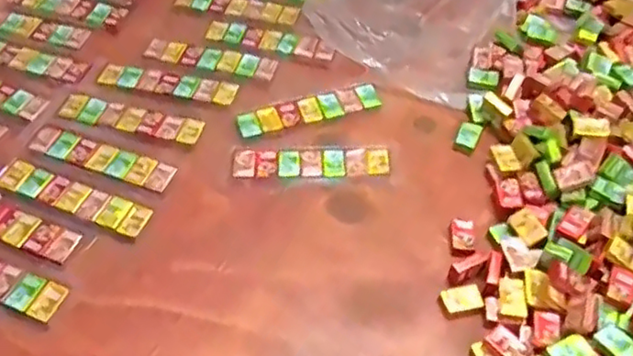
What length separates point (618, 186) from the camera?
1.489 feet

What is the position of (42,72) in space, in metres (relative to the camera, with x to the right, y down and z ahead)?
(-0.237, -0.092, 0.554)

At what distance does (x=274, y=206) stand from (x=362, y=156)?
0.079m

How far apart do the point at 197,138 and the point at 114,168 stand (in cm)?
6.8

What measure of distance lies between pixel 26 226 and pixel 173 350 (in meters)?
0.146

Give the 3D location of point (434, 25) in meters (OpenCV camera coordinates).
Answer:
(0.112, -0.145, 0.608)

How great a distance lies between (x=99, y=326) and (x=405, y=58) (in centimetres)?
33.5

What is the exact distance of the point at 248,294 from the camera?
0.433 metres

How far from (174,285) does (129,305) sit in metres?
0.031

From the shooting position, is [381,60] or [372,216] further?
[381,60]

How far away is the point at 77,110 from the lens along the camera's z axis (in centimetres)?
52.0

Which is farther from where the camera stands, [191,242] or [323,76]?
[323,76]

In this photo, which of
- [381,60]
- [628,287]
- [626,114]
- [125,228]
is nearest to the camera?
[628,287]

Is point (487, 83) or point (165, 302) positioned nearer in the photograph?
point (165, 302)

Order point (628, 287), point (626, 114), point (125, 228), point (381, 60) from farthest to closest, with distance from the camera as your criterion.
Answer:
1. point (381, 60)
2. point (626, 114)
3. point (125, 228)
4. point (628, 287)

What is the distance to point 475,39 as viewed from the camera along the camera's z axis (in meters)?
0.579

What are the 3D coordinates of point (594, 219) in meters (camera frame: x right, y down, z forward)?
(0.193, 0.029, 0.445)

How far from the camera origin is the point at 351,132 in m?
0.519

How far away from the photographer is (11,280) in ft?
1.390

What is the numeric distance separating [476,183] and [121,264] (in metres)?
0.268

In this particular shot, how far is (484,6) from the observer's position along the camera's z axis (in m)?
0.615

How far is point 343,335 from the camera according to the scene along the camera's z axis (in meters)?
0.415

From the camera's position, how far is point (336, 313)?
0.423m
